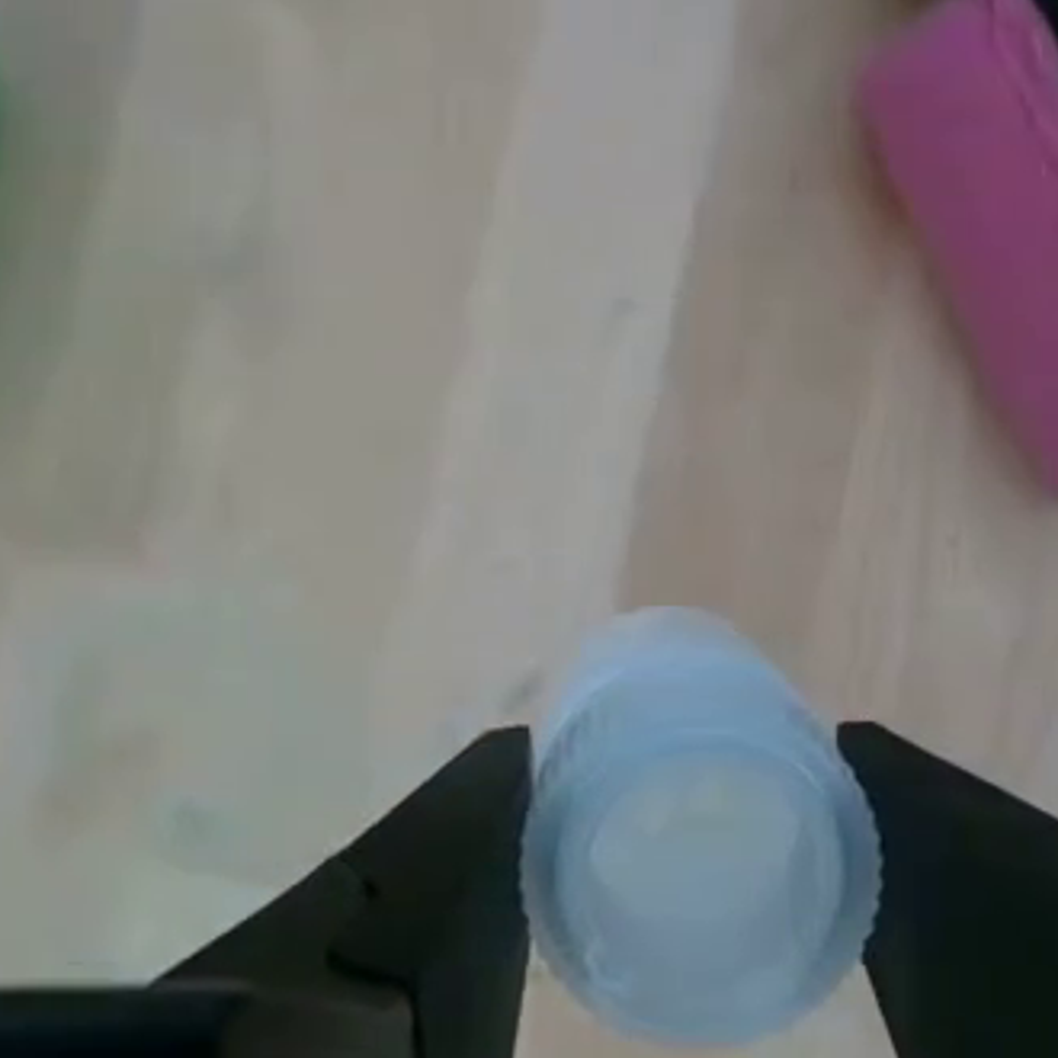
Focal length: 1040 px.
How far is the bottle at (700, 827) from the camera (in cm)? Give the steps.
Physical size ≈ 2.9 cm
Edge pixels: (524, 827), (876, 827)
Size in pixels = 876 - 524 = 352 px
Depth = focal length × physical size / size in pixels = 1040 × 2.9 / 352 = 8.6 cm
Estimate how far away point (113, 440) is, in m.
0.241
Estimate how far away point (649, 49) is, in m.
0.243
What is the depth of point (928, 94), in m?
0.210
